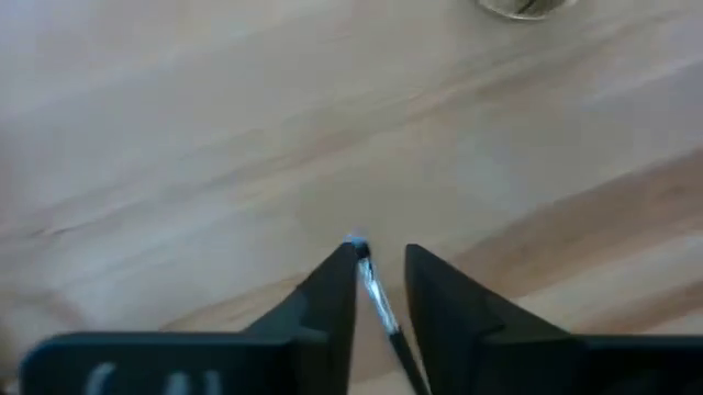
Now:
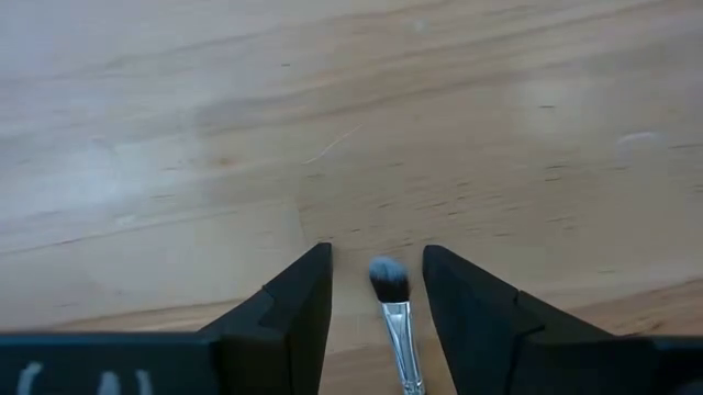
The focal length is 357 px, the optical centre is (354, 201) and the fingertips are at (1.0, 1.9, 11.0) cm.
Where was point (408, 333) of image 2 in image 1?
[379, 284]
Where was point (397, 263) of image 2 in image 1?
[362, 237]
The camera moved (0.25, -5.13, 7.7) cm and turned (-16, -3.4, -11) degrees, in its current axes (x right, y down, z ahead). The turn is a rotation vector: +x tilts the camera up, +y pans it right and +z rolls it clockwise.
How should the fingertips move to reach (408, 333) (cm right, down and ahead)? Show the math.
Same point in image 1: (379, 284)
Lens distortion: small
Without the rotation = (379, 284) rotated by (16, 3.4, 11) degrees = (393, 189)
Parallax in y = 189 − 333 = -144 px
Pixels from centre = 189 − 201 = -12 px
Depth = (focal length × move down − pixels from centre × move ahead) / parallax = (357 × (-5.13) − (-12) × 7.7) / (-144) = (-1831.41 − (-92.4)) / (-144) = -1739.01 / (-144) = 12.1 cm
Right of the camera = (x − centre x) × depth / focal length = (408 − 354) × 12.1 / 357 = 1.8 cm
Down from the camera = (y − centre y) × depth / focal length = (333 − 201) × 12.1 / 357 = 4.5 cm
Offset = (right, down, depth) − fingertips = (1.8, 4.5, 12.1) − (1.0, 1.9, 11.0) = (0.8, 2.6, 1.1) cm
Is that point where the fingertips would close? no
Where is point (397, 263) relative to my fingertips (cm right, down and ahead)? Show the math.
Same point in image 1: (362, 237)
Lens distortion: small
Without the rotation = (362, 237) rotated by (16, 3.4, 11) degrees = (386, 140)
Parallax in y = 140 − 263 = -123 px
Pixels from centre = 140 − 201 = -61 px
Depth = (focal length × move down − pixels from centre × move ahead) / parallax = (357 × (-5.13) − (-61) × 7.7) / (-123) = (-1831.41 − (-469.7)) / (-123) = -1361.71 / (-123) = 11.1 cm
Right of the camera = (x − centre x) × depth / focal length = (397 − 354) × 11.1 / 357 = 1.3 cm
Down from the camera = (y − centre y) × depth / focal length = (263 − 201) × 11.1 / 357 = 1.9 cm
Offset = (right, down, depth) − fingertips = (1.3, 1.9, 11.1) − (1.0, 1.9, 11.0) = (0.3, 0.0, 0.1) cm
Is that point where the fingertips would close? yes
